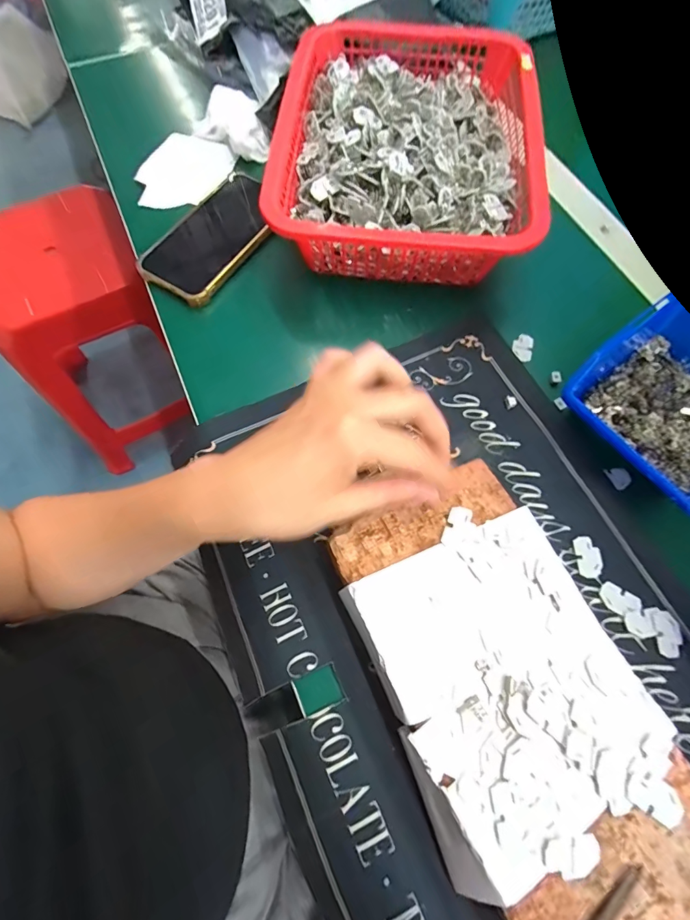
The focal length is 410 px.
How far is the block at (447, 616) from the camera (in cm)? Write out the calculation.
Edge pixels: (372, 661), (562, 562)
Real span ≈ 11.6 cm
Apparent span = √((562 - 372)² + (661 - 562)²) = 214 px
Distance = focal length × real span / apparent span = 410 × 11.6 / 214 = 22.2 cm
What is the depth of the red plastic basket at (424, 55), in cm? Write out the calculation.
Edge pixels: (260, 188), (549, 189)
Real span ≈ 26.8 cm
Apparent span = √((549 - 260)² + (189 - 188)²) = 289 px
Distance = focal length × real span / apparent span = 410 × 26.8 / 289 = 38.0 cm
